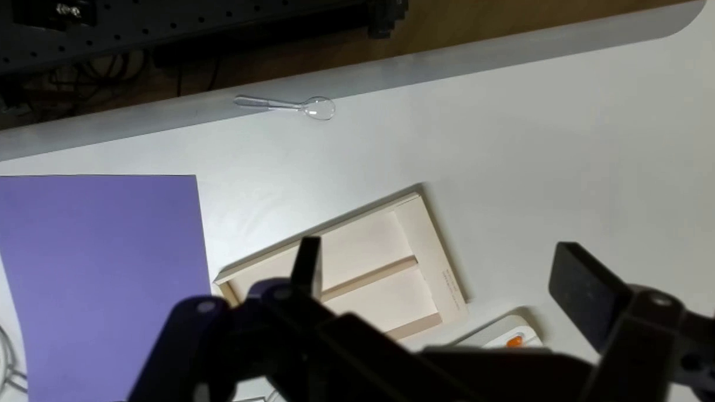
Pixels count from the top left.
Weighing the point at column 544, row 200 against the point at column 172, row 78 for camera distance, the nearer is the point at column 544, row 200.
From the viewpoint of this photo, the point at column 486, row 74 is 51.8 cm away.
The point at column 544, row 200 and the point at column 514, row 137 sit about 9.5 cm from each other.
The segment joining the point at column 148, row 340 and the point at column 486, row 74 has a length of 56.4 cm.
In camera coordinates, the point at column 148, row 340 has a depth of 58.8 cm.
